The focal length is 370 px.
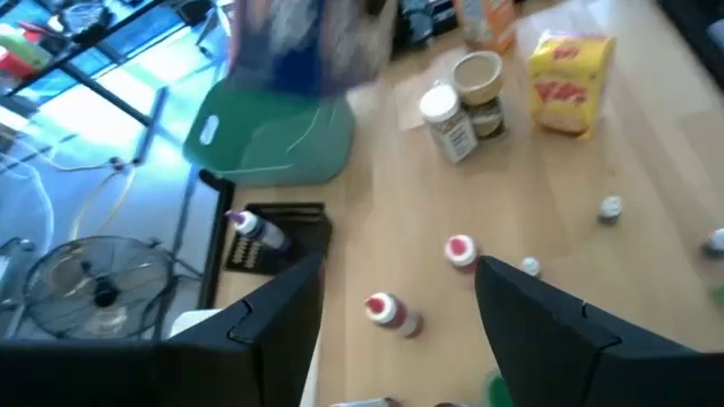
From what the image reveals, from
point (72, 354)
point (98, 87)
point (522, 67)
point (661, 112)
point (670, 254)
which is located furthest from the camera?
point (98, 87)

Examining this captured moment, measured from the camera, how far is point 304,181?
60.6cm

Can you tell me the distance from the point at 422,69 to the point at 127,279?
164.3cm

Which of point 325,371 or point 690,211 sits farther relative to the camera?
point 325,371

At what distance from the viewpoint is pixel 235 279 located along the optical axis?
1.958 feet

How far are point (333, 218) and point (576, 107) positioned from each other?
0.353m

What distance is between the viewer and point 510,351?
85 mm

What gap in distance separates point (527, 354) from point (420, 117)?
0.537 metres

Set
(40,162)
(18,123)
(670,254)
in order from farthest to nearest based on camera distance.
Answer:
(18,123) > (40,162) > (670,254)

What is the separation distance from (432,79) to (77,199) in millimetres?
3298

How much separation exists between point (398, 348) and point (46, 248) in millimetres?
3353

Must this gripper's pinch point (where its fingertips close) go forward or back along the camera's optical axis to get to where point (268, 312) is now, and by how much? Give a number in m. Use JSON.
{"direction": "back", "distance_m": 0.041}

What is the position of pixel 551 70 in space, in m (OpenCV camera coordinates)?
(0.198, -0.145, 0.386)

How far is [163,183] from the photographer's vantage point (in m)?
2.454

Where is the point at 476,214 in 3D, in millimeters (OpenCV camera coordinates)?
(142, 9, 468)

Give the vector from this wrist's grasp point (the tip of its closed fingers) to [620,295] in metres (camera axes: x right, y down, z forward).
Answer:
(0.245, 0.069, 0.253)

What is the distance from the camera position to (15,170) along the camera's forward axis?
3.737m

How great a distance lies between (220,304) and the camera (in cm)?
58.9

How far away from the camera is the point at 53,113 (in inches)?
157.18

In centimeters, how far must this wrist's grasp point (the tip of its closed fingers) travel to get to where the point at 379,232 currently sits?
41.1

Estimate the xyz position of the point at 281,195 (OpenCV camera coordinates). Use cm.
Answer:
(-14.7, -2.2, 64.2)

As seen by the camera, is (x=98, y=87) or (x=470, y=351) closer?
(x=470, y=351)

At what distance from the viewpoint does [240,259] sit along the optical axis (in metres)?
0.565

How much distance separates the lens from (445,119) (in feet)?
1.422

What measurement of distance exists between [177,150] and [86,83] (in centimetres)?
80.9

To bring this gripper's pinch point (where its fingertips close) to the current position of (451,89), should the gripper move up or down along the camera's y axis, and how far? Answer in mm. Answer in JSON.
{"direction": "up", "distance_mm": 159}

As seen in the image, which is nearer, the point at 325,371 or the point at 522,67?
the point at 325,371
